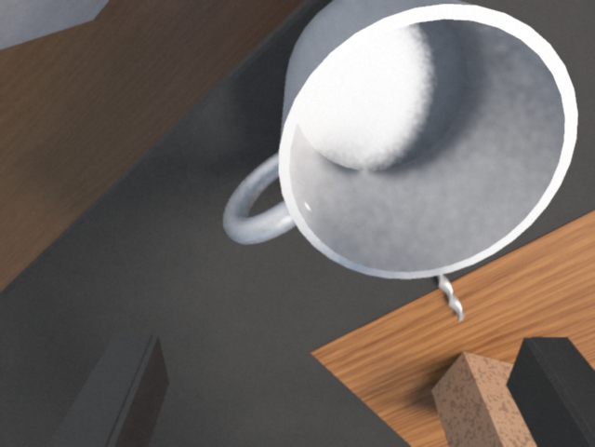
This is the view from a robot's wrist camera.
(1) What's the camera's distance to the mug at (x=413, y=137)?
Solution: 0.203 m
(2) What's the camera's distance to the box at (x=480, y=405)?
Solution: 0.260 m
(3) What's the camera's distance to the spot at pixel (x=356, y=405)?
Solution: 0.325 m
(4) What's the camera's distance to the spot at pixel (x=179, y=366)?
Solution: 0.300 m
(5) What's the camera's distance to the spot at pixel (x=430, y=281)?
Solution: 0.257 m
